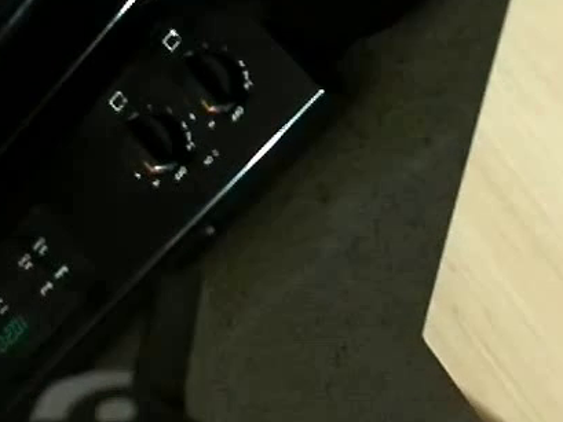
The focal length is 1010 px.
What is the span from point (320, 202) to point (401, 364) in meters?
0.16

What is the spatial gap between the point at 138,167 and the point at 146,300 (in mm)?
138

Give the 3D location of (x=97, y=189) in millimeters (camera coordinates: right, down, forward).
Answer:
(-160, -19, 880)

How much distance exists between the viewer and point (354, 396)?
2.935 ft

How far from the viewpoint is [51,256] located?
2.975 feet

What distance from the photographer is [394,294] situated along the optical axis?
880 mm

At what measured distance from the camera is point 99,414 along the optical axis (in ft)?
0.37

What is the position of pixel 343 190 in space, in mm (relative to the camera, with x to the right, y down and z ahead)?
(56, -18, 908)

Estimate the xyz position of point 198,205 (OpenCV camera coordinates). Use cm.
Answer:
(-6.9, -0.4, 84.6)

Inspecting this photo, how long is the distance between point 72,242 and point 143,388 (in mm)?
794

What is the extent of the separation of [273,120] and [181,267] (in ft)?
0.57

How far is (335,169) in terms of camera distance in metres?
0.91

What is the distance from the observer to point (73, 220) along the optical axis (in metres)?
0.89

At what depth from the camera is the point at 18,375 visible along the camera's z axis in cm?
93.5

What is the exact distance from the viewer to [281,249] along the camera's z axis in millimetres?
933

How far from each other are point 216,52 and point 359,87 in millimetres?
151

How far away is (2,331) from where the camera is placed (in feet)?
3.07
